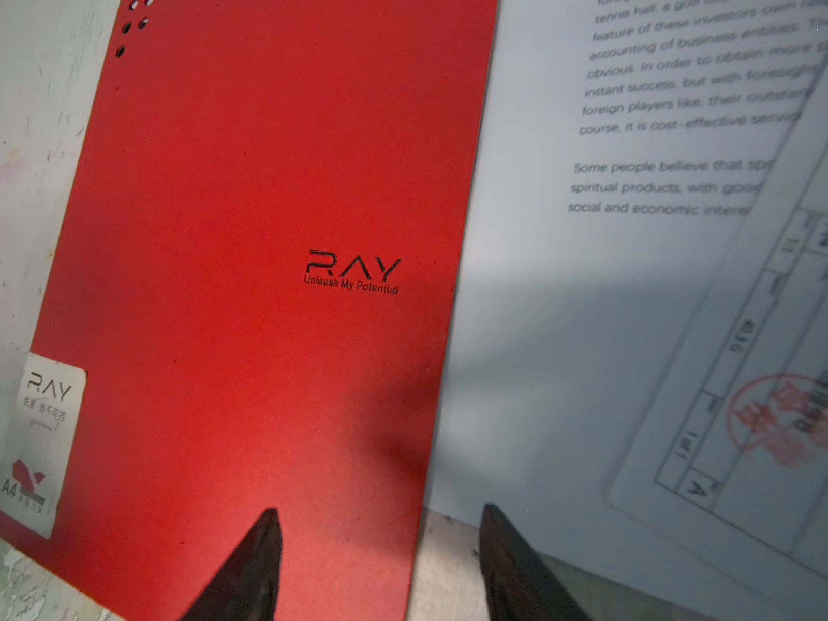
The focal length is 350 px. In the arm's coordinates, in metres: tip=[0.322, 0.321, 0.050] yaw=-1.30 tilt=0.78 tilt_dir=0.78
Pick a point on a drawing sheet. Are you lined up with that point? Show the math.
Drawing sheet: at (741, 473)
Going straight down, the gripper lands at: (410, 495)
Error right in the image: about 0.090 m
Error up in the image: about 0.013 m
Image right, in the arm's axes = (cos(yaw), sin(yaw)) = (cos(-1.30), sin(-1.30)) = (0.267, -0.964)
Image up, in the arm's axes = (-sin(yaw), cos(yaw)) = (0.964, 0.267)
Move = error right * image right + error up * image up = 0.090 * (0.267, -0.964) + 0.013 * (0.964, 0.267) = (0.037, -0.083) m
Target = tip + move = (0.322, 0.321) + (0.037, -0.083) = (0.359, 0.238) m
Length of the move = sqrt(0.037^2 + (-0.083)^2) = 0.091 m
Lined up (within 0.02 m)? 0.091 >= 0.02, so no
